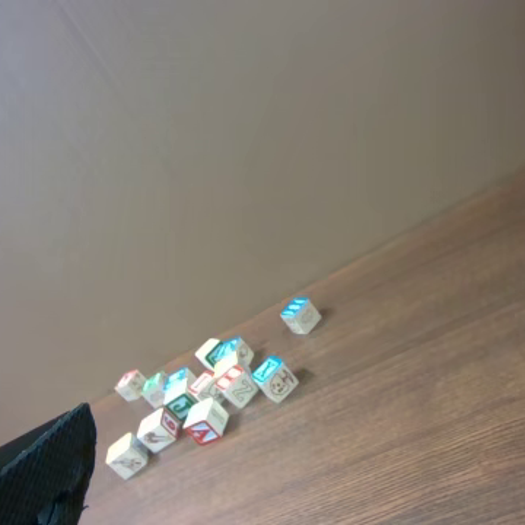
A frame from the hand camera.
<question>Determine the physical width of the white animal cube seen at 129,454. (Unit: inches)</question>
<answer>1.5 inches</answer>
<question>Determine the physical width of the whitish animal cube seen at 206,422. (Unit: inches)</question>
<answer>1.5 inches</answer>
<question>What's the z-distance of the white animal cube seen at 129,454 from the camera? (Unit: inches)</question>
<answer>19.9 inches</answer>
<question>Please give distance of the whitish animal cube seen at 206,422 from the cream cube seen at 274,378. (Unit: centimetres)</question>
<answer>8.2 centimetres</answer>
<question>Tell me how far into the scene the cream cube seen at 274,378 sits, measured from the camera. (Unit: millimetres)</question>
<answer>460 millimetres</answer>
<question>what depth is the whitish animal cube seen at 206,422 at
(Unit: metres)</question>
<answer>0.465 metres</answer>
